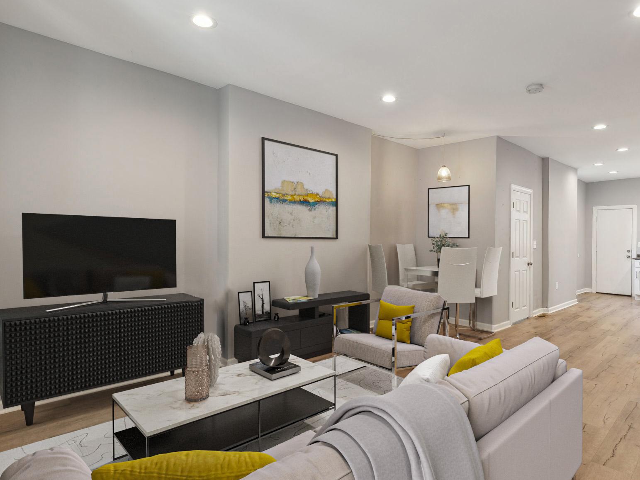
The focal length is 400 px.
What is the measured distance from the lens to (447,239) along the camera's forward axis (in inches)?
225

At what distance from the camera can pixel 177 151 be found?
371 centimetres

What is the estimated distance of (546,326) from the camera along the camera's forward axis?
5.35m

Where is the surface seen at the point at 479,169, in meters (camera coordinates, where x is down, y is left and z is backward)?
(-0.99, -2.26, -5.41)

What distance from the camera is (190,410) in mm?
1993

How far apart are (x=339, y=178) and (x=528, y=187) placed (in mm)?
3320

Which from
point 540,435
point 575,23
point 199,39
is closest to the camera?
point 540,435

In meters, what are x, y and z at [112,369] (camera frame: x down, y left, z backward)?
(0.93, 1.48, -3.01)

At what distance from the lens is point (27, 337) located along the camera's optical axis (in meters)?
2.70

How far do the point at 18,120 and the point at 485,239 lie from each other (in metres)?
5.05

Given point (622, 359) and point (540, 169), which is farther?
point (540, 169)

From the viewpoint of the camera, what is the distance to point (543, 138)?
5.25 meters

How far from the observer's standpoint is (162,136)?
3.63 meters

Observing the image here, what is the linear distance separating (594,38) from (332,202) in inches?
113

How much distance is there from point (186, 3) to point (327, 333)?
9.94 ft

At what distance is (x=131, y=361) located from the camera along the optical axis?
10.1ft

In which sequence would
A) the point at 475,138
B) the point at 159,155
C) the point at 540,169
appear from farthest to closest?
the point at 540,169, the point at 475,138, the point at 159,155

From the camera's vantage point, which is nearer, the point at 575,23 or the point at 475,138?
the point at 575,23

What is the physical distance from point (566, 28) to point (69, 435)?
13.6 ft

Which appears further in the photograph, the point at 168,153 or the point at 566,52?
the point at 168,153

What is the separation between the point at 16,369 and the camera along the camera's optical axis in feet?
8.81

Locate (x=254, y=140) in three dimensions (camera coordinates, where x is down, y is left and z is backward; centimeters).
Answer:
(-97, 63, -399)

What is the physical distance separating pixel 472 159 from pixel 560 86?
207 centimetres
